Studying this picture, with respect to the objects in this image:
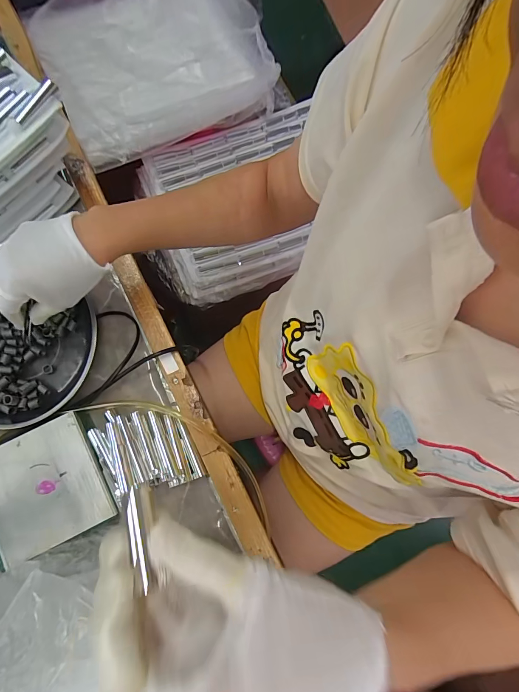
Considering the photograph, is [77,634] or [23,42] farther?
[23,42]

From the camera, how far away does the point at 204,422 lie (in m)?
0.377

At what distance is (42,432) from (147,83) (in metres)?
0.654

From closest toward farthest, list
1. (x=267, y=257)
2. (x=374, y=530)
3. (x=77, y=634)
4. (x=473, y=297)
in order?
(x=77, y=634)
(x=473, y=297)
(x=374, y=530)
(x=267, y=257)

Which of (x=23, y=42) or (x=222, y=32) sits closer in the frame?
(x=23, y=42)

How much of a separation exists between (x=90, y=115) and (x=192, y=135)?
0.617 feet

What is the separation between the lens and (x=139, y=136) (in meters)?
0.623

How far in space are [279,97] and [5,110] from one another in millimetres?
563

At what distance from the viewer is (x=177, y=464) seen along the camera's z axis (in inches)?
13.80

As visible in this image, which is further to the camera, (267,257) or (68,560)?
(267,257)

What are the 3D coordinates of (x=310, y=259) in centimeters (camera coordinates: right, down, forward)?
(4.6, -8.0, 36.0)

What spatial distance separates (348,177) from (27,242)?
0.282 meters

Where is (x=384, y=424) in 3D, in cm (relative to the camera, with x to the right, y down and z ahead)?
(10.3, 7.2, 29.7)

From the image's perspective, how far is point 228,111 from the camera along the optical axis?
693 millimetres

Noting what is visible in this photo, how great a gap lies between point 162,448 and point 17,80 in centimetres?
42.6

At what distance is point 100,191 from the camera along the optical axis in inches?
18.34

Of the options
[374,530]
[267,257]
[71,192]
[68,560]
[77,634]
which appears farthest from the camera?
[267,257]

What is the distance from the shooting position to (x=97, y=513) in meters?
0.311

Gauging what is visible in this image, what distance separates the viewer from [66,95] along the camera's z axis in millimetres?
615

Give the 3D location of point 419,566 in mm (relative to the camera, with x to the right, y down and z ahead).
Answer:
(138, 198, 296)

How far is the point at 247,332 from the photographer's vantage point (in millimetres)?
538

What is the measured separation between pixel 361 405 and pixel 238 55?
2.257 ft

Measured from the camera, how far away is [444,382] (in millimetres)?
240
